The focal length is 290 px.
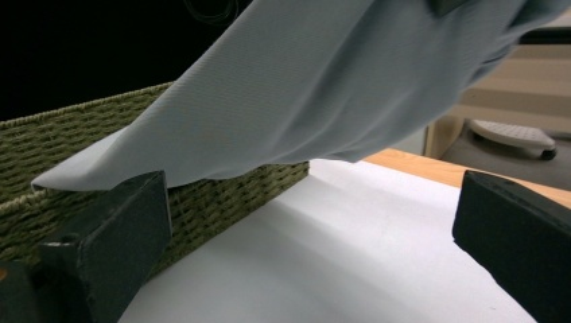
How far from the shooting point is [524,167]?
1361mm

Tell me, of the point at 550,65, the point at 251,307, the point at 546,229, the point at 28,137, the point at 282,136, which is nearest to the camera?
the point at 546,229

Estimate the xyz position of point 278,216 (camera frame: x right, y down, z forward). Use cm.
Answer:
(-0.7, 6.1, 33.2)

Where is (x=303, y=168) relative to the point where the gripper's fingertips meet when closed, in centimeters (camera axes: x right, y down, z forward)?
(1.7, 0.1, 27.9)

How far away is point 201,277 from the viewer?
0.861 ft

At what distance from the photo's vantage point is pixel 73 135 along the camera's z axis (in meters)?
0.406

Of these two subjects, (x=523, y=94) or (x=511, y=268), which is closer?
(x=511, y=268)

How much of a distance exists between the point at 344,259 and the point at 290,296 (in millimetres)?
62

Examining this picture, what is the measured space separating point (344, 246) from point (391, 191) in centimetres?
11.2

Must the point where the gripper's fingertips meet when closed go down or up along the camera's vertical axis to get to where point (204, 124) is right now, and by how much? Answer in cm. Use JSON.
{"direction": "up", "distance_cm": 2.4}

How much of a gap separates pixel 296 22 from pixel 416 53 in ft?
0.155

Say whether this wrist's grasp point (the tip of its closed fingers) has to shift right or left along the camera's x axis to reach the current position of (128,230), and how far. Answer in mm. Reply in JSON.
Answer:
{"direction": "left", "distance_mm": 46}

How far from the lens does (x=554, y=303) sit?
0.062m

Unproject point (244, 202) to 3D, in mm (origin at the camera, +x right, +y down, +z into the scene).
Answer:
(-45, 45, 329)

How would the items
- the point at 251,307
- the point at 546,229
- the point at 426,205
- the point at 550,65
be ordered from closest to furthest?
the point at 546,229 → the point at 251,307 → the point at 426,205 → the point at 550,65

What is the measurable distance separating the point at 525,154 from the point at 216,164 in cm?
183.4

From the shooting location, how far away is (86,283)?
0.056 metres

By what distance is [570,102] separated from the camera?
100.7cm

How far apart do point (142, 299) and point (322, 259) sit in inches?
6.32

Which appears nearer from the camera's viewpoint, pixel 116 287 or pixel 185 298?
pixel 116 287

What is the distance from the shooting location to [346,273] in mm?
253

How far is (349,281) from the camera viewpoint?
246 mm

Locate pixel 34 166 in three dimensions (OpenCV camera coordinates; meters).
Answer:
(-0.333, 0.005, 0.386)

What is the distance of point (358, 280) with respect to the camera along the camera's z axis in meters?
0.246

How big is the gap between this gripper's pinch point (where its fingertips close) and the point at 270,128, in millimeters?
30

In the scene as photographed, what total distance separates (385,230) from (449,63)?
0.715ft

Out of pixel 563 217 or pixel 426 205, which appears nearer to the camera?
pixel 563 217
